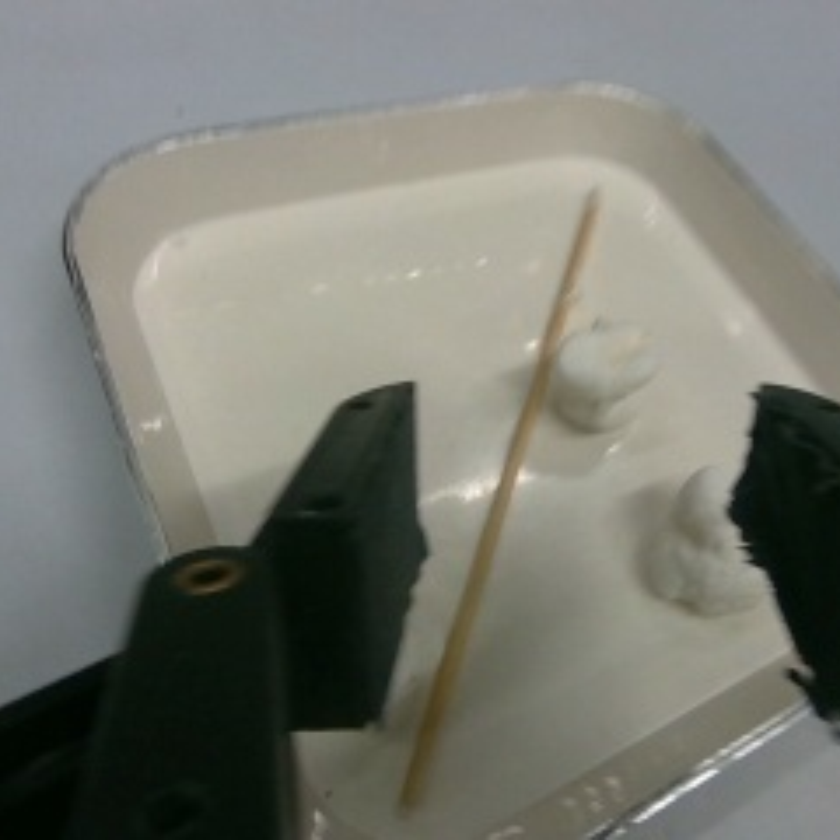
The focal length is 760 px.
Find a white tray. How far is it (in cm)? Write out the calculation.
Pixel: (316, 257)
Endpoints: (366, 113), (714, 768)
Apparent size = √((714 − 366)² + (768 − 113)²) = 742 px
True size ≈ 15.4 cm
Distance from the camera = focal length × true size / apparent size = 760 × 15.4 / 742 = 15.8 cm
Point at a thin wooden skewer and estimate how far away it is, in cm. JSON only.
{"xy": [456, 649], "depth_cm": 12.9}
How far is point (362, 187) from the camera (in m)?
0.182
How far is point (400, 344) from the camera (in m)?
0.162
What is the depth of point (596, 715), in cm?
12.8
